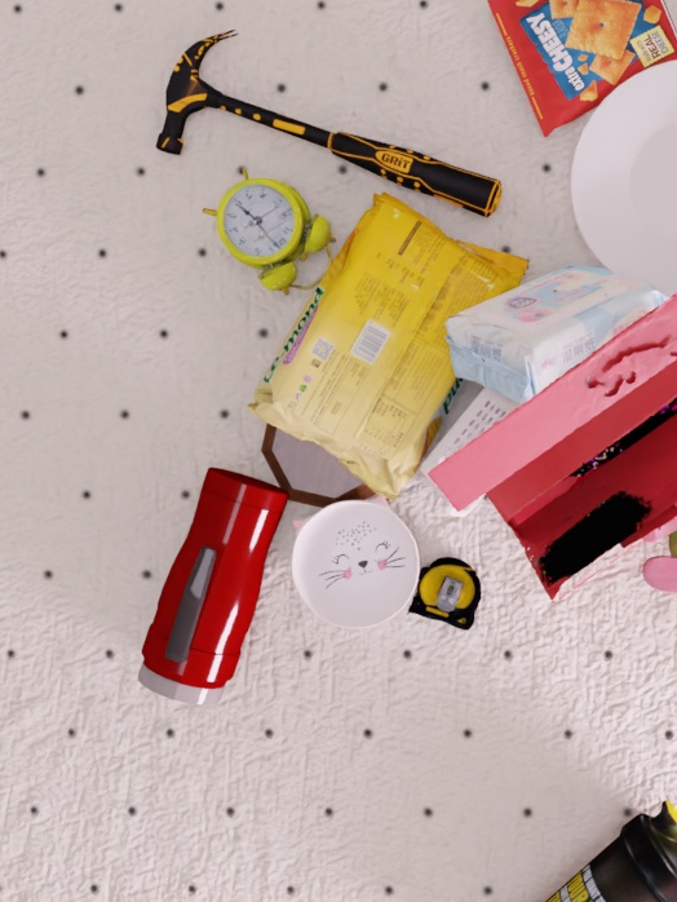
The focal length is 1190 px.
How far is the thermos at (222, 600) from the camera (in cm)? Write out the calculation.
Edge pixels: (250, 476), (175, 699)
Actual size across the line of sight ≈ 20.8 cm
Apparent size = √((250 − 175)² + (699 − 476)²) = 235 px
Depth = focal length × actual size ÷ apparent size = 1190 × 20.8 ÷ 235 = 105.3 cm
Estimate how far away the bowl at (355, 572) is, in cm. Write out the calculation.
Edge pixels: (290, 565), (421, 565)
Actual size across the line of sight ≈ 11.8 cm
Apparent size = 421 − 290 = 131 px
Depth = focal length × actual size ÷ apparent size = 1190 × 11.8 ÷ 131 = 107.2 cm
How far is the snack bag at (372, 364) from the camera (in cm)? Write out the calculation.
Edge pixels: (440, 227), (319, 448)
Actual size across the line of sight ≈ 22.0 cm
Apparent size = √((440 − 319)² + (448 − 227)²) = 252 px
Depth = focal length × actual size ÷ apparent size = 1190 × 22.0 ÷ 252 = 103.9 cm
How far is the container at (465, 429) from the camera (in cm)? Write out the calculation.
Edge pixels: (496, 392), (449, 515)
Actual size across the line of sight ≈ 11.8 cm
Apparent size = √((496 − 449)² + (515 − 392)²) = 132 px
Depth = focal length × actual size ÷ apparent size = 1190 × 11.8 ÷ 132 = 106.4 cm
